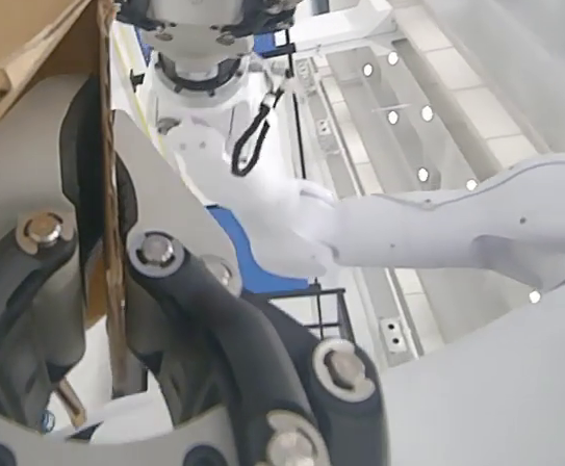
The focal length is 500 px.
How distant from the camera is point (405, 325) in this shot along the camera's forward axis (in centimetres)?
568.0

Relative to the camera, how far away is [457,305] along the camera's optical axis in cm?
558.8

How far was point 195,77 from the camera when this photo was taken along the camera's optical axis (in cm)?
33.5

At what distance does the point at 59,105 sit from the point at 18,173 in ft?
0.06

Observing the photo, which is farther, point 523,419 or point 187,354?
point 523,419

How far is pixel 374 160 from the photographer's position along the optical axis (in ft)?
21.14

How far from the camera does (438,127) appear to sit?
243.99 inches

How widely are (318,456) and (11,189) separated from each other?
0.06 meters

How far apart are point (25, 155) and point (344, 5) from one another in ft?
22.58

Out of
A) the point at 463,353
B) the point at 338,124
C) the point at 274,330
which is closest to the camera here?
the point at 274,330

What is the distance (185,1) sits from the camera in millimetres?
277

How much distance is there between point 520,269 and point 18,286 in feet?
2.00

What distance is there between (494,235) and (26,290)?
1.905 ft

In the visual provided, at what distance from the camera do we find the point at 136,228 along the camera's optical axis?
0.09 meters

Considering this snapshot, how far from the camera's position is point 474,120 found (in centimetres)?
559.6

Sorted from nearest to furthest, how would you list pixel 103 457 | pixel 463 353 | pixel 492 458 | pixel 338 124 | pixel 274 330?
pixel 103 457 < pixel 274 330 < pixel 492 458 < pixel 463 353 < pixel 338 124

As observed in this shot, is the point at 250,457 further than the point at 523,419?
No

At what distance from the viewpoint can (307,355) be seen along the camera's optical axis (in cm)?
8.4

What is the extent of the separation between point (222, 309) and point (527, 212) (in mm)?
555

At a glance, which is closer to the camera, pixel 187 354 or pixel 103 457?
pixel 103 457

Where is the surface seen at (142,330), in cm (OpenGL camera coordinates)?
(-2.4, -1.7, -8.9)

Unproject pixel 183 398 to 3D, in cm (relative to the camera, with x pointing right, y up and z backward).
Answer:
(-1.7, -2.8, -9.1)

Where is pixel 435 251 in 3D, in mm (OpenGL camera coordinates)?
(156, -15, -620)
